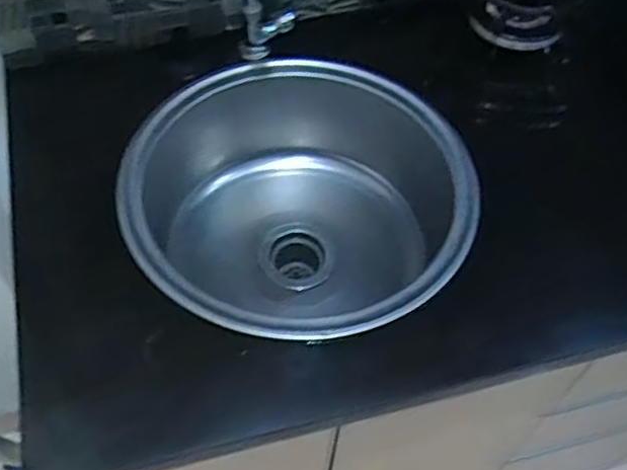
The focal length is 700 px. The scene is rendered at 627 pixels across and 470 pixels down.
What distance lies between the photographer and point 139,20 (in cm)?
94.1

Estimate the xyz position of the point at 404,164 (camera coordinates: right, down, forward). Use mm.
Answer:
(125, -96, 961)

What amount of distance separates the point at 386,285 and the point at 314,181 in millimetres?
182

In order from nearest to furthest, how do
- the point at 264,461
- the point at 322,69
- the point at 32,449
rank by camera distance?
the point at 32,449 → the point at 322,69 → the point at 264,461

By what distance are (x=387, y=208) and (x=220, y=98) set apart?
0.28 metres

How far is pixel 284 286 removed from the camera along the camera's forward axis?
3.246 feet

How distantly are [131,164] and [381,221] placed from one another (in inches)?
14.53

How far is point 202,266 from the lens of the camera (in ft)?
3.11

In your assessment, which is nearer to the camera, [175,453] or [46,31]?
[175,453]

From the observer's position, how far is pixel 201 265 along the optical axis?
0.95 metres

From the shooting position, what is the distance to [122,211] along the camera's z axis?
798mm

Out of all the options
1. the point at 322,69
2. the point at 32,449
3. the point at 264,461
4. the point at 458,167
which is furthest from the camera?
the point at 264,461

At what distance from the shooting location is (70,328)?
2.278 ft

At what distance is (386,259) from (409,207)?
86 mm

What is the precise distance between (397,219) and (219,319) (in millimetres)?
383

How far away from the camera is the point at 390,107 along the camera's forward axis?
0.93m

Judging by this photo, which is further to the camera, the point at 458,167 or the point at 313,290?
the point at 313,290

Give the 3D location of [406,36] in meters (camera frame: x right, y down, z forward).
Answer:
(0.149, -0.318, 1.128)

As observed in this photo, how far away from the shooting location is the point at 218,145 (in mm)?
948

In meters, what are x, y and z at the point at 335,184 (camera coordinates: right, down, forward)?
(0.032, -0.073, 1.019)

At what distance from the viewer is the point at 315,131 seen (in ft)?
3.29

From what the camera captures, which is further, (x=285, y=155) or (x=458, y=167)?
(x=285, y=155)

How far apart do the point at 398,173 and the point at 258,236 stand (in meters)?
0.21
